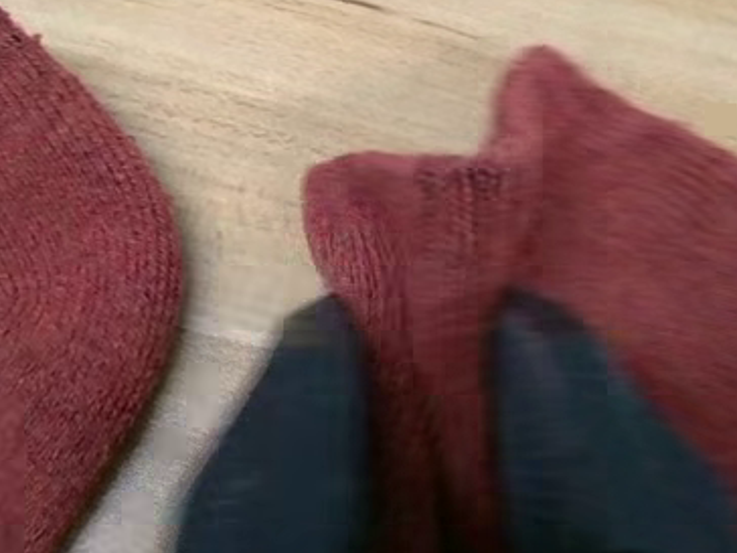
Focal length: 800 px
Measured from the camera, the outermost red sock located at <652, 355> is 0.095 meters away.
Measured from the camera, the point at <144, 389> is 0.093 meters away.
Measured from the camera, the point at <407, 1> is 0.138 meters away.
